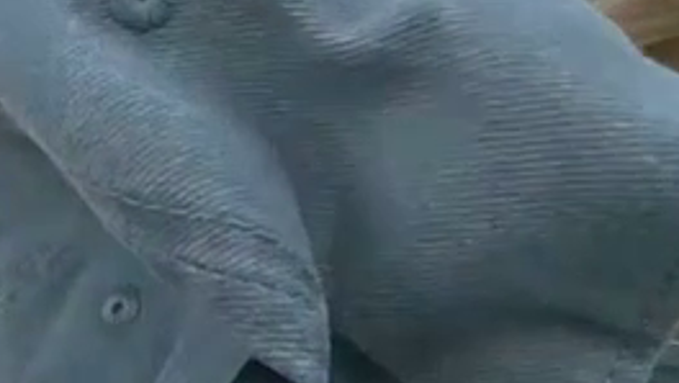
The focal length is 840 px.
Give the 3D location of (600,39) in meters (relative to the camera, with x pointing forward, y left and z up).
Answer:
(0.113, -0.033, 0.019)

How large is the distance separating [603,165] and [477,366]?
0.029 m

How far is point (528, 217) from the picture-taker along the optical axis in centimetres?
10.3

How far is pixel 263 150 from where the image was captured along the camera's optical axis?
0.349ft

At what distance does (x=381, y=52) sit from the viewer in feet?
0.346

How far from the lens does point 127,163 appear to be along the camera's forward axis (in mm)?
97

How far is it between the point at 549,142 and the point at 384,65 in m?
0.022

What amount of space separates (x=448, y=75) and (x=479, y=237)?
2.0 centimetres

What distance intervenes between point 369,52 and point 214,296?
0.036m

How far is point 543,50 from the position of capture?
0.347 feet

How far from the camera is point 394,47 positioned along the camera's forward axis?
10.5 cm

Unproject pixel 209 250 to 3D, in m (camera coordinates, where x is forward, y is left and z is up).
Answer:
(0.092, 0.015, -0.007)

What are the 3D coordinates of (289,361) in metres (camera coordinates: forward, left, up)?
(0.091, 0.006, -0.019)

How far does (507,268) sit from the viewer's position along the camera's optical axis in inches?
4.13

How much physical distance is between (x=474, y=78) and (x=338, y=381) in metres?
0.040

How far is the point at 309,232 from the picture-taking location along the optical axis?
10.8 centimetres

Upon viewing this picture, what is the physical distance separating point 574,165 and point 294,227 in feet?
0.109

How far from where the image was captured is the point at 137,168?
96 millimetres
